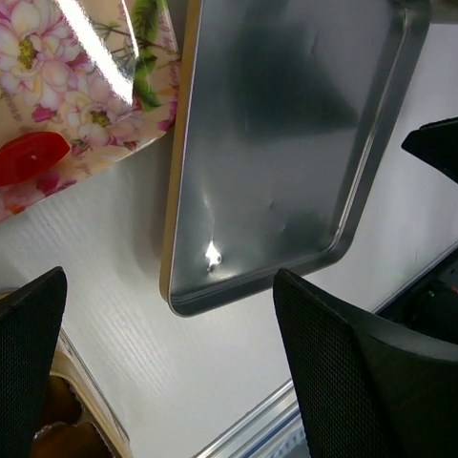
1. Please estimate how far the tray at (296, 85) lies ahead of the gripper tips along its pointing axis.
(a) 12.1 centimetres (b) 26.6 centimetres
a
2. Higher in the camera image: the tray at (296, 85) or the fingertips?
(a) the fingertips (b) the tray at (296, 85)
b
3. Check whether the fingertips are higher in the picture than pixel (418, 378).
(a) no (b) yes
b
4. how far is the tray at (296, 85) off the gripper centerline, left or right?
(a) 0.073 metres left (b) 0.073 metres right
b
